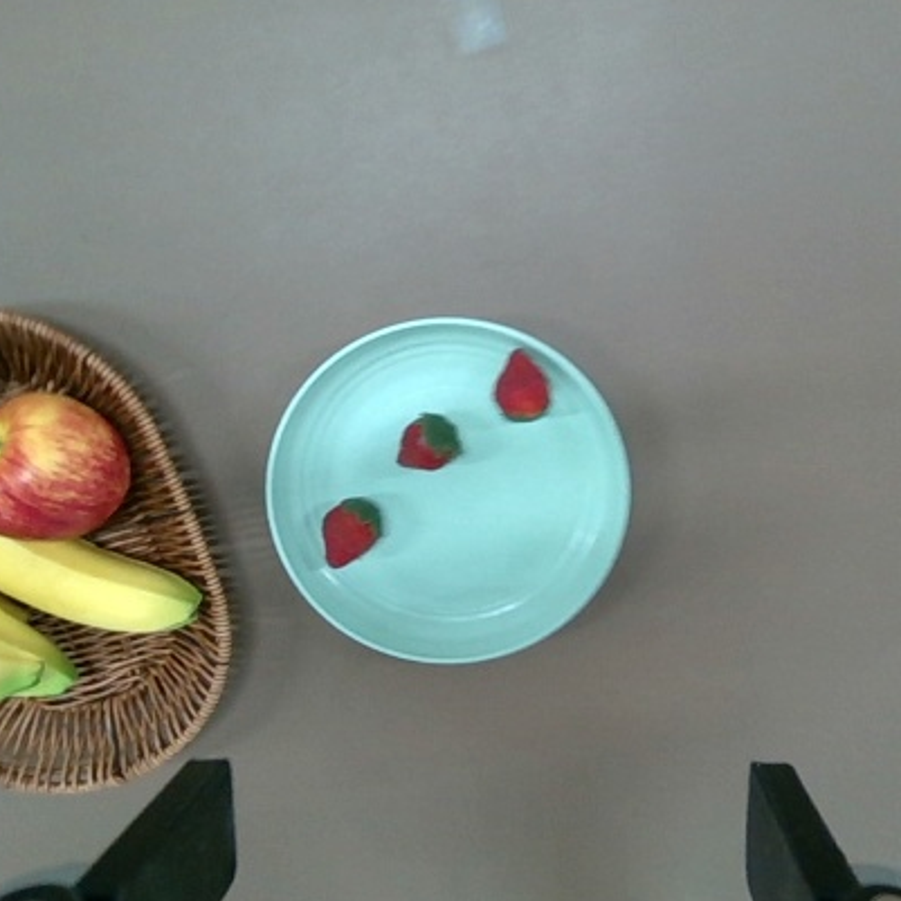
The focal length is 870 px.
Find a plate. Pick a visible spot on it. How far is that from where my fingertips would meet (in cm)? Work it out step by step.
Where the fingertips would meet: pixel (493, 781), depth: about 16.4 cm
Plate: pixel (565, 569), depth: about 50.5 cm
Forward = object depth - fingertip depth = 50.5 - 16.4 = 34.1 cm
Right of the fingertips: about 2.0 cm
Down from the fingertips: about 0.5 cm
Total distance = sqrt(forward^2 + right^2 + down^2) = sqrt(34.1^2 + 2.0^2 + 0.5^2) = 34.2 cm
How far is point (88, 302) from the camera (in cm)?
46.5
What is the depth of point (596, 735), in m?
0.546
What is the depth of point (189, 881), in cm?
13.1
